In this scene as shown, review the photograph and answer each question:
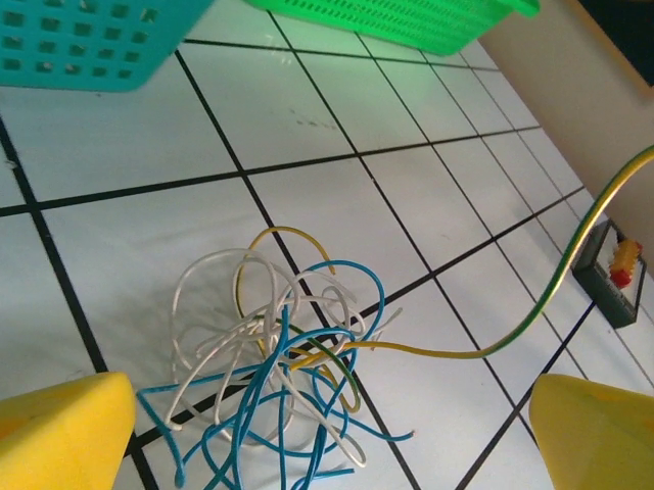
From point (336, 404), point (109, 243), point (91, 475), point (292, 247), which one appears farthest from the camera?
point (292, 247)

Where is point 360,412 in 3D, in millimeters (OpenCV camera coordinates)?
(17, 80, 194)

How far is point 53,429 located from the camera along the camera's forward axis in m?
0.068

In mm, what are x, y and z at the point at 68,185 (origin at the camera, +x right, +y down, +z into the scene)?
(-109, -26, 170)

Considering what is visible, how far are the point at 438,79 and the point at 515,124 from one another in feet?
0.439

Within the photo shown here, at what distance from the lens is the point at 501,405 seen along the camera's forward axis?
24.9 centimetres

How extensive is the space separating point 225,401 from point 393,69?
34.2 cm

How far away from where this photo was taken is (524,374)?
27.6cm

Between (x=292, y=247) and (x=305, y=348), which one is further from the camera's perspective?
(x=292, y=247)

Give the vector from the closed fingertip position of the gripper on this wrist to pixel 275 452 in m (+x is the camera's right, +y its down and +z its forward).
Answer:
(-0.022, 0.050, 0.071)

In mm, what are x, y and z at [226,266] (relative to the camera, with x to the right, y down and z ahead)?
(-47, 9, 192)

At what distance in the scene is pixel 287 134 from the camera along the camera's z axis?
0.856 ft

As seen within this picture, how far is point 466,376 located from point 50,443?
0.226 metres

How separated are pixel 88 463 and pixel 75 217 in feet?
0.387

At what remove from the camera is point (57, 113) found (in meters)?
0.182

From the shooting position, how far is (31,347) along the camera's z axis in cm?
13.8

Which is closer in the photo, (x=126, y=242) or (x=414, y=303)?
(x=126, y=242)

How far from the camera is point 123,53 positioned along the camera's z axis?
173 mm

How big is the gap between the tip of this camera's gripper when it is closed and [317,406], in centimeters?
9.5

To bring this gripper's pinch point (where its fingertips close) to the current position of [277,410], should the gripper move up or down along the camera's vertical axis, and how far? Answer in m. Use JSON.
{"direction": "down", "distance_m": 0.036}

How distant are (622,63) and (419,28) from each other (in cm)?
33.3

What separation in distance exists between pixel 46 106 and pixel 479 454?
0.918 ft

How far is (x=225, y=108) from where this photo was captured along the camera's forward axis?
241 millimetres

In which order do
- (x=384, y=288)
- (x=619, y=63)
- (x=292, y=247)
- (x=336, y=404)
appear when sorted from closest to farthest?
(x=336, y=404), (x=292, y=247), (x=384, y=288), (x=619, y=63)

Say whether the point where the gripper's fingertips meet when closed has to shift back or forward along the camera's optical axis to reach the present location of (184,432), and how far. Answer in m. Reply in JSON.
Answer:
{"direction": "forward", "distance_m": 0.057}

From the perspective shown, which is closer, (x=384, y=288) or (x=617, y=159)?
(x=384, y=288)

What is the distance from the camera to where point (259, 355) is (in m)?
0.180
